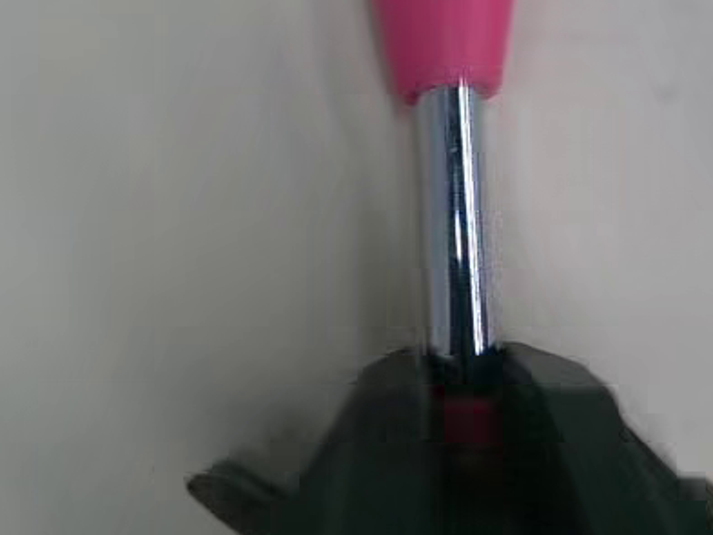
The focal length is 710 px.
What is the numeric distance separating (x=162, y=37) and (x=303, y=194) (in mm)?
32

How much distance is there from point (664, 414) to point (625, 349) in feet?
0.036

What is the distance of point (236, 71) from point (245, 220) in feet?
0.072

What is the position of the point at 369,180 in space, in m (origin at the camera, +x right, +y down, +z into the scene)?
(0.002, -0.012, 0.103)

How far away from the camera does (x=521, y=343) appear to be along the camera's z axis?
9.7 cm

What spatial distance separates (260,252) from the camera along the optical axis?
103mm

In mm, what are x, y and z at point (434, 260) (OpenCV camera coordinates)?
(11, -1, 97)

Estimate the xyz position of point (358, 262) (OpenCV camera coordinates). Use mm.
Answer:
(1, -1, 102)

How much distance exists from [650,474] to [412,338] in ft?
0.143

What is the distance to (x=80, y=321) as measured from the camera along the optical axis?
10.5 cm

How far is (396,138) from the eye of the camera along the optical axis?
10.5 cm

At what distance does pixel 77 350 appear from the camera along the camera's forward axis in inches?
4.11

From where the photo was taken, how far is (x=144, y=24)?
0.109 metres

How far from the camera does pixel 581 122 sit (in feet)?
0.333

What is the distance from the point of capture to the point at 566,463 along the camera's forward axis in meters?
0.064

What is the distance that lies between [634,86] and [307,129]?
47 mm

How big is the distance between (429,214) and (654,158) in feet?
0.112

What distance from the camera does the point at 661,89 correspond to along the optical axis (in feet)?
0.337
